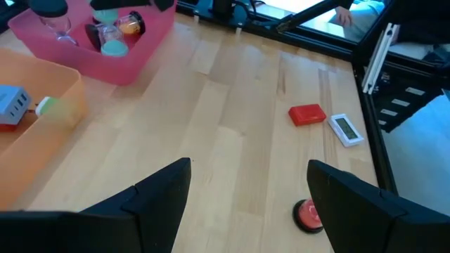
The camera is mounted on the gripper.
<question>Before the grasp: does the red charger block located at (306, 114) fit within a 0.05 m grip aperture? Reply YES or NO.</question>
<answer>YES</answer>
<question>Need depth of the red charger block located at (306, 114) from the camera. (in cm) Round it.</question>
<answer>That's 42 cm.</answer>
